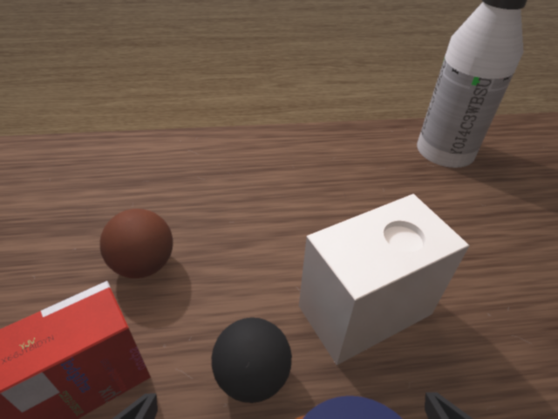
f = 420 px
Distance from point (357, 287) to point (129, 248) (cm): 13.9 cm
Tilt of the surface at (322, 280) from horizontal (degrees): 90°
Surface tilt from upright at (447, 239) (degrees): 90°
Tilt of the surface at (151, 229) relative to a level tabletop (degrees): 37°
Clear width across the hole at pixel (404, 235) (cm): 2.2 cm
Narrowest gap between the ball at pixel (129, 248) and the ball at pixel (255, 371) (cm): 6.6 cm
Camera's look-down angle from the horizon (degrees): 45°
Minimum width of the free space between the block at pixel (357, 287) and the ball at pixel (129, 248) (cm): 8.8 cm
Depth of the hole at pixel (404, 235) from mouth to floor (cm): 0.5 cm
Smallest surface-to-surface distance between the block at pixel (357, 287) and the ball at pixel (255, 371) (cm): 2.5 cm
